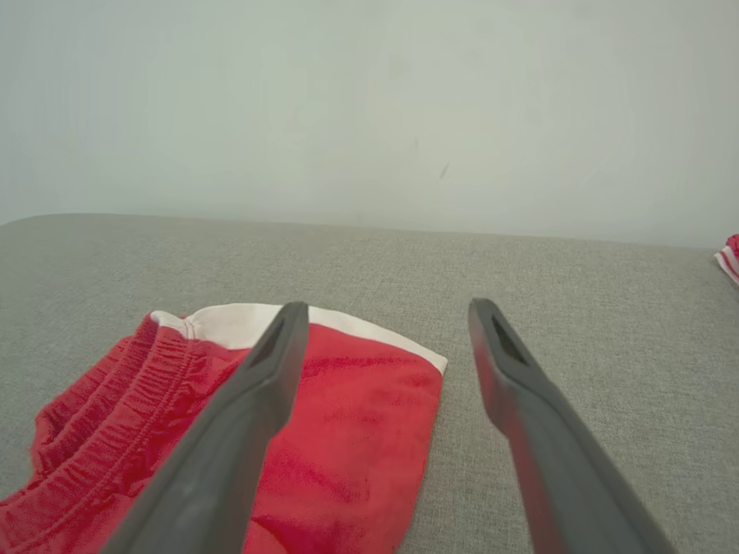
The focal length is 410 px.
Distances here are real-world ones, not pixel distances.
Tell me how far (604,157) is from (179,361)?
1.531ft

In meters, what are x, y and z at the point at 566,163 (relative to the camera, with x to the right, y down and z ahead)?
(0.229, -0.132, 0.460)

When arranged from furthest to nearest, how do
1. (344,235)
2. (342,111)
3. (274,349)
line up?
(342,111)
(344,235)
(274,349)

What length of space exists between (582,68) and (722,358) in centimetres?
32.0

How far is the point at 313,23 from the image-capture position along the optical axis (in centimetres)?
46.1

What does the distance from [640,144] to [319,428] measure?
1.494ft

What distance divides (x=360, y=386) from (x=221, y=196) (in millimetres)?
513

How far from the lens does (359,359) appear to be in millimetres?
203

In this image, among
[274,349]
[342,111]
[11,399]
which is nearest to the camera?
[274,349]

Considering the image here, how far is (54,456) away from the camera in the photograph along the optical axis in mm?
168

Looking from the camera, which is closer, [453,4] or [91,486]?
[91,486]

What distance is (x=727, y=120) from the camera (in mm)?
386

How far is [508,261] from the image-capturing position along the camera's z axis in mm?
335

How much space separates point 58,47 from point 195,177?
22.3 centimetres

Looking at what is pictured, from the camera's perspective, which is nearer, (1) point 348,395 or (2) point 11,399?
(1) point 348,395

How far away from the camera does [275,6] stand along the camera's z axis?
46.3 centimetres

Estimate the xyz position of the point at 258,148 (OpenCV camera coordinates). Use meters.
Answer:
(-0.148, -0.172, 0.566)

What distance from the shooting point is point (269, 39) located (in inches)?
19.07

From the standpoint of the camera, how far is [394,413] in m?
0.187

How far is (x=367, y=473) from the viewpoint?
0.162 meters

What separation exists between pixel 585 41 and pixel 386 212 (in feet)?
0.964

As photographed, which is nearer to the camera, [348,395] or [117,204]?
[348,395]

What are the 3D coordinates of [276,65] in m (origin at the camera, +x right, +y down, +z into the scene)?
(-0.108, -0.248, 0.498)
